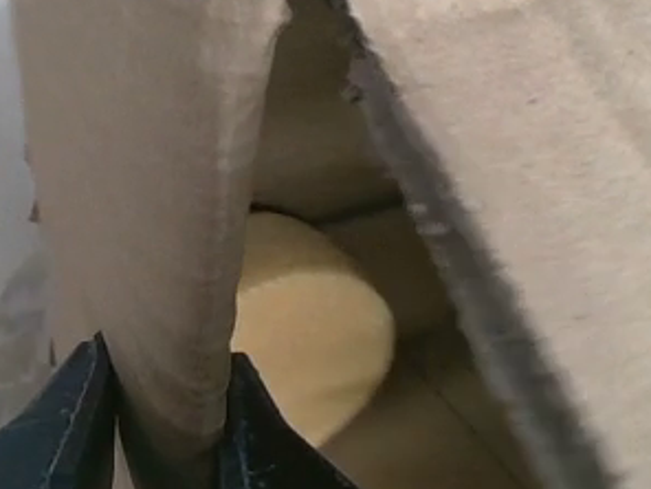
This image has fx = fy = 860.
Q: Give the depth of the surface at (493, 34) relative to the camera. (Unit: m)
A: roughly 0.092 metres
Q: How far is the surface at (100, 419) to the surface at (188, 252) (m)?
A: roughly 0.023 metres
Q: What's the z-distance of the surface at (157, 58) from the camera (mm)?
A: roughly 95 millimetres
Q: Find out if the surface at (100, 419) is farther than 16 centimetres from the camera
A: nope
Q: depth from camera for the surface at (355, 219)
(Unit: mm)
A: roughly 286 millimetres
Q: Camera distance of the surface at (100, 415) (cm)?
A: roughly 10.5 centimetres
